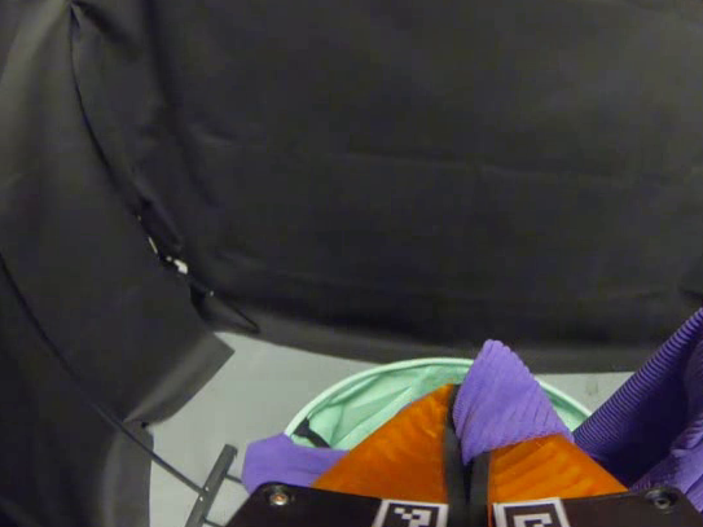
the laundry hamper located at (377,392) ↔ the pale floor located at (241,399) distance (centimeters) ... 48.5
depth reading for the surface at (566,515) (centimeters) ... 6.5
depth to the surface at (596,29) (centimeters) ... 43.9
farther-by the pale floor located at (241,399) vs the laundry hamper located at (377,392) (centimeters) ... 37.5
the surface at (506,84) depth (from camera) (centimeters) ... 53.4
the surface at (611,166) distance from viewpoint (centimeters) ... 57.5
depth of the surface at (688,438) (centimeters) ... 11.9
